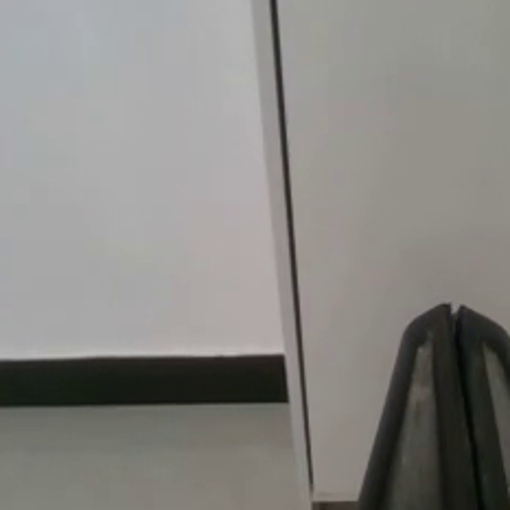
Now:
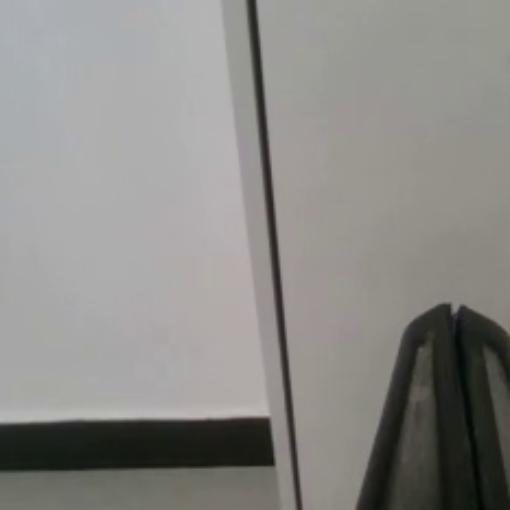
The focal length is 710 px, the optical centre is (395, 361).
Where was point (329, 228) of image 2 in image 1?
[337, 128]
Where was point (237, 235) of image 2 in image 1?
[250, 180]
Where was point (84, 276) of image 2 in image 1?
[113, 219]
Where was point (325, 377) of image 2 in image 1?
[332, 261]
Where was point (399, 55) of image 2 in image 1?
out of view
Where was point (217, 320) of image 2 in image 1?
[231, 261]
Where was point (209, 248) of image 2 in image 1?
[225, 193]
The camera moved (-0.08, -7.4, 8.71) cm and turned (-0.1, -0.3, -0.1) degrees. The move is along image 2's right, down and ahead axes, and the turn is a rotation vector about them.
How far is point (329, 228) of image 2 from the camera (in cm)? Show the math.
Match in image 1: (337, 128)
Lens distortion: small
Without the rotation = (337, 128) rotated by (0.1, 0.3, 0.1) degrees = (341, 127)
Shift in y = 127 - 228 = -101 px
Pixels from centre = 127 - 361 = -234 px
Depth = (focal length * move down - pixels from centre * move ahead) / shift = (710 * (-7.4) - (-234) * 8.71) / (-101) = (-5254 - (-2038.14)) / (-101) = -3215.86 / (-101) = 31.8 cm
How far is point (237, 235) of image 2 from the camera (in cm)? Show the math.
Match in image 1: (250, 180)
Lens distortion: small
Without the rotation = (250, 180) rotated by (0.1, 0.3, 0.1) degrees = (254, 179)
Shift in y = 179 - 235 = -56 px
Pixels from centre = 179 - 361 = -182 px
Depth = (focal length * move down - pixels from centre * move ahead) / shift = (710 * (-7.4) - (-182) * 8.71) / (-56) = (-5254 - (-1585.22)) / (-56) = -3668.78 / (-56) = 65.5 cm
